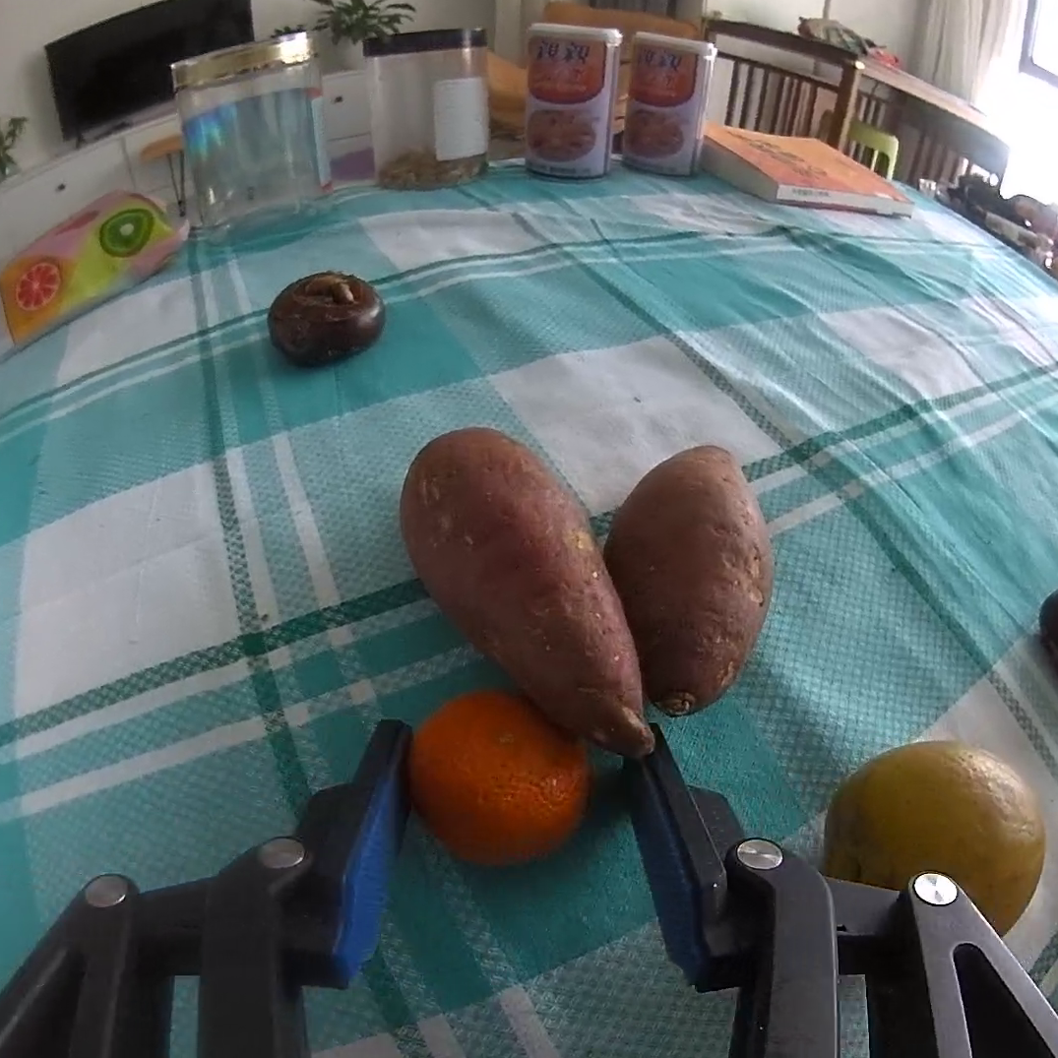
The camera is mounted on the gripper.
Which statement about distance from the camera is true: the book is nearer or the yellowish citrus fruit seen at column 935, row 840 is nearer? The yellowish citrus fruit is nearer
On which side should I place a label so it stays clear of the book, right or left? Left
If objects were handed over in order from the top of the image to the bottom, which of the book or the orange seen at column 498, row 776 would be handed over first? The book
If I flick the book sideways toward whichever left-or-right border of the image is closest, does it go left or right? Right
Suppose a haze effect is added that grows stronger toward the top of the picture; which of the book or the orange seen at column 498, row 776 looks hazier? The book
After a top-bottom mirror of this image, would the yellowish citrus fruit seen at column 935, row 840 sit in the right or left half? Right
